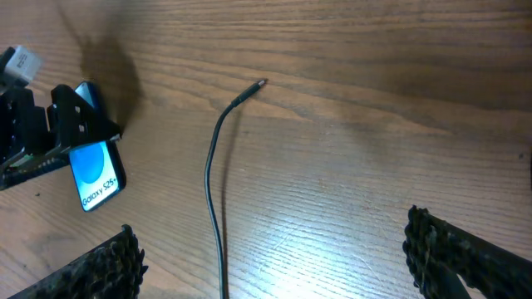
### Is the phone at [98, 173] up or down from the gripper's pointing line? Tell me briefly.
Go down.

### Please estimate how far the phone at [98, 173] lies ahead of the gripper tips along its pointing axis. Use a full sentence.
The approach depth from the fingertips to the phone at [98, 173] is about 20.5 cm.

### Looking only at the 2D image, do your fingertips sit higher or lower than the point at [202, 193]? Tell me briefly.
The fingertips are lower in the 2D image.

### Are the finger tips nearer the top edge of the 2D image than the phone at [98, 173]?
No.

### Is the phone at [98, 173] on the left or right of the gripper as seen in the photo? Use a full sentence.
Relative to my fingers, the phone at [98, 173] is on my left.

